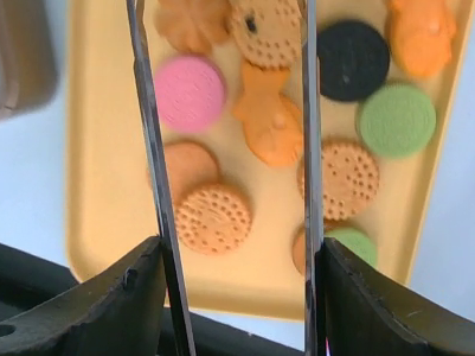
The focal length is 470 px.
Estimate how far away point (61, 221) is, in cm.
30.4
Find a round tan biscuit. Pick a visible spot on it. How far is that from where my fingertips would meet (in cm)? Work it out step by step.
Where the fingertips would meet: at (241, 245), depth ≈ 14.9 cm
Round tan biscuit: at (267, 20), depth ≈ 25.1 cm
Ahead = object depth - fingertip depth = 25.1 - 14.9 = 10.2 cm
Right of the fingertips ≈ 1.3 cm
Down from the fingertips ≈ -11.0 cm
Straight-line distance = √(ahead² + right² + down²) = √(10.2² + 1.3² + (-11.0)²) = 15.1 cm
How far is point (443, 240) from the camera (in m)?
0.298
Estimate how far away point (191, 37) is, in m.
0.257
